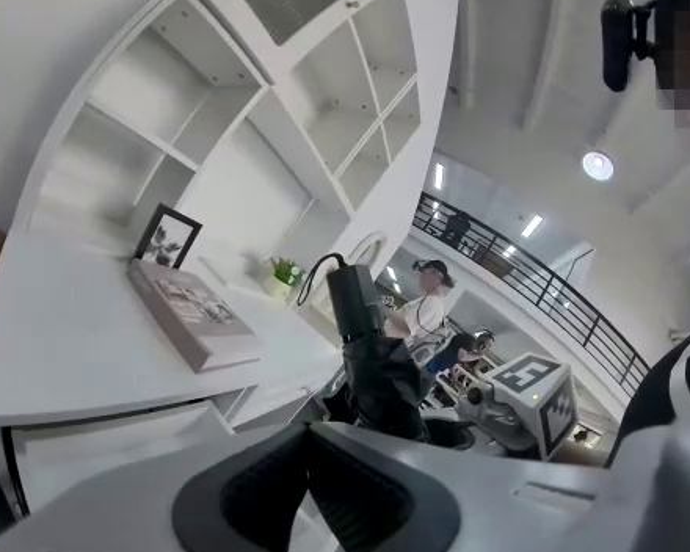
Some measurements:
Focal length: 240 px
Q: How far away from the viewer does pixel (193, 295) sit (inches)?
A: approx. 16.0 in
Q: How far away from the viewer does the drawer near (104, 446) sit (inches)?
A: approx. 7.1 in
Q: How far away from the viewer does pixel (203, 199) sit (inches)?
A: approx. 28.4 in
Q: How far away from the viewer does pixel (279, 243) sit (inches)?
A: approx. 46.6 in
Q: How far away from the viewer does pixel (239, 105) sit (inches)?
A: approx. 18.1 in
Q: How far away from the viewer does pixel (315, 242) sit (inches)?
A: approx. 45.1 in
